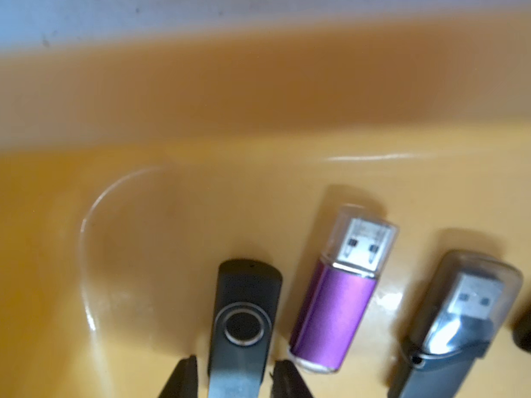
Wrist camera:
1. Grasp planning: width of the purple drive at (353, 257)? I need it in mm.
17 mm.
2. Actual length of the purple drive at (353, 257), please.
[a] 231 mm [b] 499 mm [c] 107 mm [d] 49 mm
d
